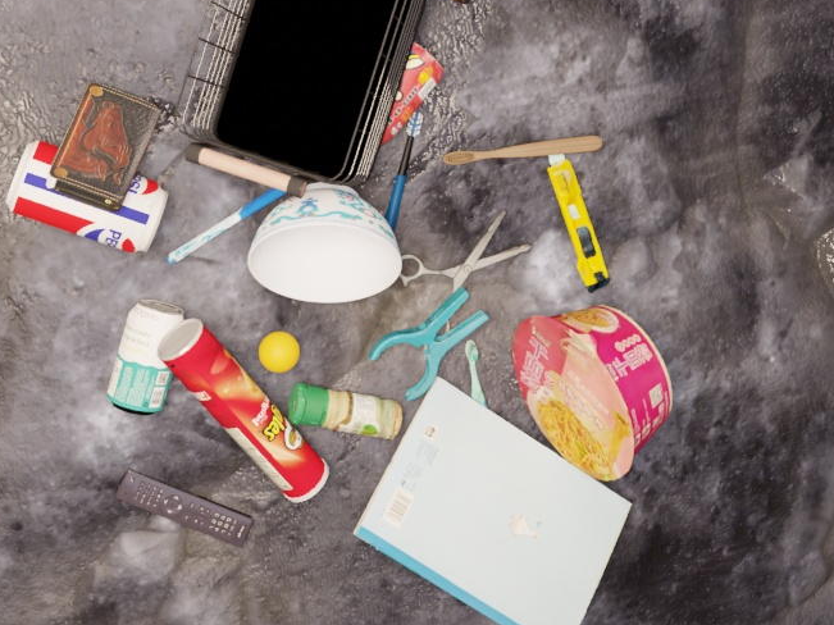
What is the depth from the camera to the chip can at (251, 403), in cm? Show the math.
Edge pixels: (171, 330), (318, 493)
Real span across the line of sight ≈ 21.0 cm
Span in pixels = √((318 − 171)² + (493 − 330)²) = 219 px
Focal length ≈ 1180 px
Depth = focal length × real span ÷ span in pixels = 1180 × 21.0 ÷ 219 = 113.2 cm
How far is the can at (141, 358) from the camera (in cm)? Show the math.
Edge pixels: (162, 301), (130, 411)
Real span across the line of sight ≈ 10.9 cm
Span in pixels = √((162 − 130)² + (411 − 301)²) = 115 px
Depth = focal length × real span ÷ span in pixels = 1180 × 10.9 ÷ 115 = 111.8 cm
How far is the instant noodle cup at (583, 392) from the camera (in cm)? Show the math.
Edge pixels: (596, 305), (597, 480)
Real span across the line of sight ≈ 17.5 cm
Span in pixels = √((597 − 596)² + (480 − 305)²) = 175 px
Depth = focal length × real span ÷ span in pixels = 1180 × 17.5 ÷ 175 = 118.0 cm
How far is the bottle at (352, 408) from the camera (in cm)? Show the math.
Edge pixels: (288, 402), (403, 422)
Real span across the line of sight ≈ 11.7 cm
Span in pixels = √((403 − 288)² + (422 − 402)²) = 117 px
Depth = focal length × real span ÷ span in pixels = 1180 × 11.7 ÷ 117 = 118.0 cm
